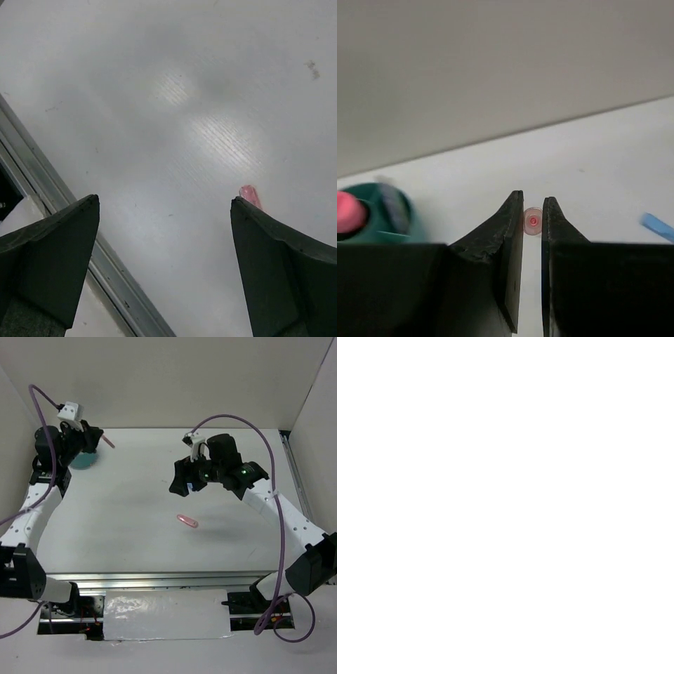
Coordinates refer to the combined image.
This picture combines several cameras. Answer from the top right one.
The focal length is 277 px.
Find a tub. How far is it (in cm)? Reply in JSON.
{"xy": [387, 211], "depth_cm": 40.9}
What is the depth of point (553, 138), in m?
0.64
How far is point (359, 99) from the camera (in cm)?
42.1
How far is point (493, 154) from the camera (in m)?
0.59
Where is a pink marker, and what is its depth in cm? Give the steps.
Location: (338, 213)
Opposite edges: (343, 191), (343, 234)
Span in pixels = 234 - 191 = 43 px
Real span: about 5.1 cm
Distance from the camera = focal length * real span / span in pixels = 277 * 5.1 / 43 = 32.9 cm
